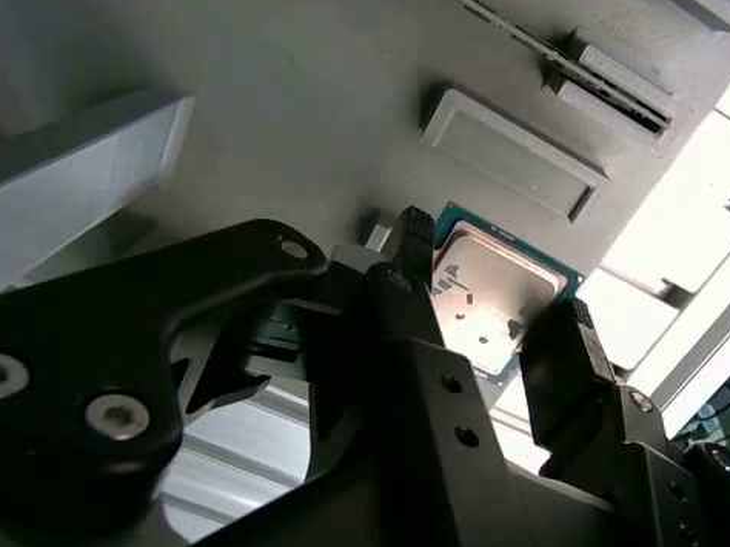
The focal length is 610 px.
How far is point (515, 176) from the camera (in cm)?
18.9
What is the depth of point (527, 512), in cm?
8.2
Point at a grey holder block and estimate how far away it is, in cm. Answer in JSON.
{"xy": [465, 130], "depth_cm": 18.2}
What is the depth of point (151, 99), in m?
0.18
